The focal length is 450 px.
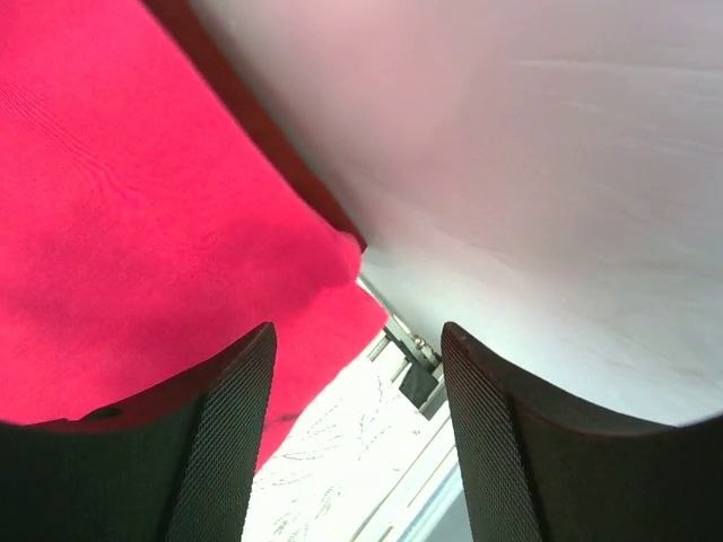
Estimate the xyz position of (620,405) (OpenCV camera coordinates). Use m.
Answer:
(0.116, 0.058, 0.197)

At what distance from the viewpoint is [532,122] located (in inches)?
4.09

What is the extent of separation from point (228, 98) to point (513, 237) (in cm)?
14.2

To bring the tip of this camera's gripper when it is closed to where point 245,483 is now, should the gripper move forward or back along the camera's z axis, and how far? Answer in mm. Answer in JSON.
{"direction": "back", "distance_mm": 36}

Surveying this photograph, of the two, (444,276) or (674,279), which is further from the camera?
(444,276)

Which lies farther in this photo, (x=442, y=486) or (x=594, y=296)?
(x=442, y=486)

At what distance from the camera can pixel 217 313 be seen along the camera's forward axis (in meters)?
0.187

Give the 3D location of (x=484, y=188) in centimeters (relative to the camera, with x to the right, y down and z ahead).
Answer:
(3.8, -2.7, 13.8)

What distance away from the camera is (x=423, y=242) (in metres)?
0.205

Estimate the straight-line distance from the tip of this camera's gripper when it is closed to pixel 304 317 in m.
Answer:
0.062

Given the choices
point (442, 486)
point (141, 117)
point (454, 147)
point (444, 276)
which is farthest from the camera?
point (442, 486)

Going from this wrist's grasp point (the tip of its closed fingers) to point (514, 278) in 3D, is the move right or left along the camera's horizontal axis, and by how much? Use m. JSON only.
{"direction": "right", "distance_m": 0.060}

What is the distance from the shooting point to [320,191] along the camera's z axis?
0.793 ft

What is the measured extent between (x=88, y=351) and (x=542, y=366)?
7.98 inches

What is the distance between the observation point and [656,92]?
0.079 meters

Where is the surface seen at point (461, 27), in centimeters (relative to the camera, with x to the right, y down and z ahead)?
(2.2, -5.5, 9.7)

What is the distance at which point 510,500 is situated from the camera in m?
0.082

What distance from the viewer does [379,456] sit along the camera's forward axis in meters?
0.327

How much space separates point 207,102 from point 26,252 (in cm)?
8.1

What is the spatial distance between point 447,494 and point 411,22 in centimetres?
37.8

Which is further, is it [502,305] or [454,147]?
[502,305]

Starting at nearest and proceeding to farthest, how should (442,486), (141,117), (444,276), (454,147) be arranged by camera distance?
(454,147) → (141,117) → (444,276) → (442,486)

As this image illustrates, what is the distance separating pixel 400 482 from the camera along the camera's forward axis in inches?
13.51

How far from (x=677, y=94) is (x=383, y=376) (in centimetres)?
25.7

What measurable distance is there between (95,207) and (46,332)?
4.7 centimetres

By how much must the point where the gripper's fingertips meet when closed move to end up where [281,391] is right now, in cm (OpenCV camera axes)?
(-3.5, 3.3, 5.0)

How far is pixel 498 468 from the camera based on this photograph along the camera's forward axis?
0.089 meters
